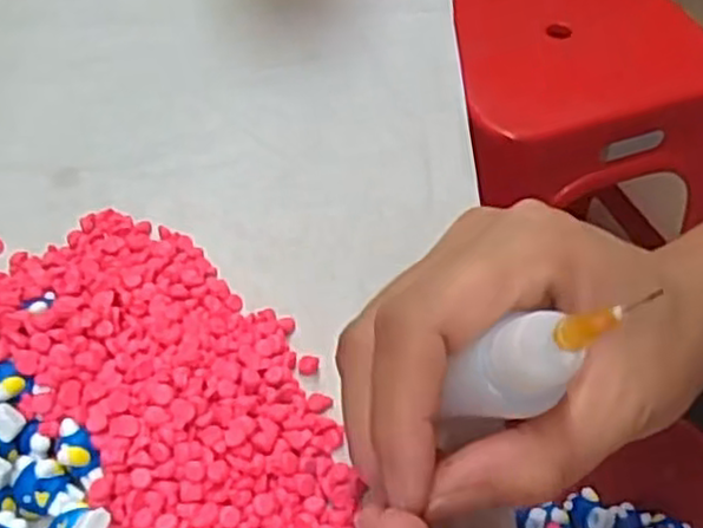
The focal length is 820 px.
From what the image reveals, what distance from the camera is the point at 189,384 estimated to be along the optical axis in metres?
0.236

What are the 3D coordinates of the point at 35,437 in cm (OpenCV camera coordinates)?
(-8.9, 4.9, 23.1)

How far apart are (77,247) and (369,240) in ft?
0.334

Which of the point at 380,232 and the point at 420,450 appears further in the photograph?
the point at 380,232

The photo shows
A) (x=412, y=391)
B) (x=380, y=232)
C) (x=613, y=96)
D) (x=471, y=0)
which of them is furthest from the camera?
(x=471, y=0)

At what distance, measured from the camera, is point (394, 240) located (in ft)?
0.943

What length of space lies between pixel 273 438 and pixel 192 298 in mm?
62

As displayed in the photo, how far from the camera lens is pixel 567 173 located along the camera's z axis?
75.1 cm

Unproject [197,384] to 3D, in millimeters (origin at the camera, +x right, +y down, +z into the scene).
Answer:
(-44, 35, 237)

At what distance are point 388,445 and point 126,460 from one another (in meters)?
0.088

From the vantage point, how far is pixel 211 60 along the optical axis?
36.7cm

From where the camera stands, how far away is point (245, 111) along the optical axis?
13.50 inches

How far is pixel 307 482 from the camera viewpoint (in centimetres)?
22.4

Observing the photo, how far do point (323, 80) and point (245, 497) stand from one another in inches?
7.77

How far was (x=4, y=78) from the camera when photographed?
36.3 centimetres

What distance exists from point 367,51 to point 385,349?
0.755ft

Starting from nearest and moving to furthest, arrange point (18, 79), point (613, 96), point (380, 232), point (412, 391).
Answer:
1. point (412, 391)
2. point (380, 232)
3. point (18, 79)
4. point (613, 96)

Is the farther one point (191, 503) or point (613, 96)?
point (613, 96)

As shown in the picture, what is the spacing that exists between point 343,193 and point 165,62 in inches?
4.66

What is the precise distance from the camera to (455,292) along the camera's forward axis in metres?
0.174

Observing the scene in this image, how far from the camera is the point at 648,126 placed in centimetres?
75.2

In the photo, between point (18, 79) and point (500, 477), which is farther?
point (18, 79)

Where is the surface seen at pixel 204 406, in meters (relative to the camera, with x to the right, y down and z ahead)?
(-0.041, 0.040, 0.228)
